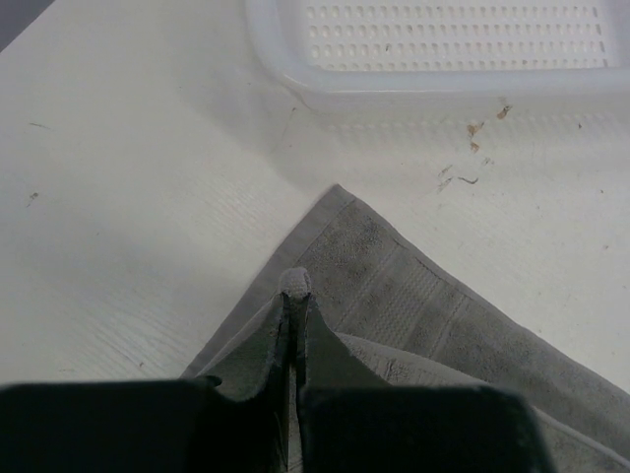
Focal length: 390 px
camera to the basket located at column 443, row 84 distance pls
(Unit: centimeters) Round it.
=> 18cm
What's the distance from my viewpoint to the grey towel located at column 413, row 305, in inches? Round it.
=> 11in
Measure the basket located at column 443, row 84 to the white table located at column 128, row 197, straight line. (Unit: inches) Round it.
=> 8in
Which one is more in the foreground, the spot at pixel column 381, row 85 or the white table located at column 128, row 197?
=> the spot at pixel column 381, row 85
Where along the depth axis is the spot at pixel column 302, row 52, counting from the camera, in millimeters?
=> 285mm
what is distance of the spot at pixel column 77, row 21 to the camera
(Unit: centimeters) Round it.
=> 27cm
